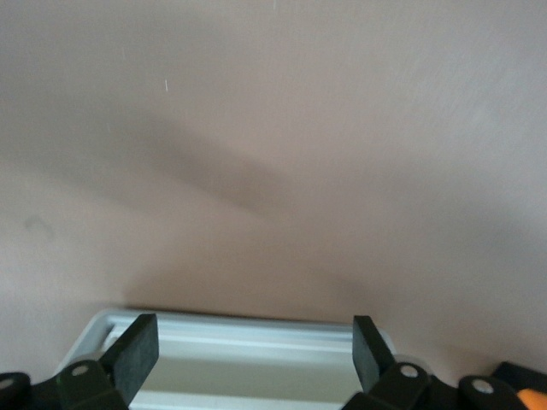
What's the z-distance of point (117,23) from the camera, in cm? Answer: 22.8 centimeters
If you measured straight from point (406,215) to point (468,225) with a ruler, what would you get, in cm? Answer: 5.5 centimeters
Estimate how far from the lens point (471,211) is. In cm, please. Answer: 27.5 centimeters
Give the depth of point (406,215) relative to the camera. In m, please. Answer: 0.280 meters
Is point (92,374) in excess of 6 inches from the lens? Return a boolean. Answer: false
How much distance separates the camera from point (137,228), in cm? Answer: 29.6 centimeters
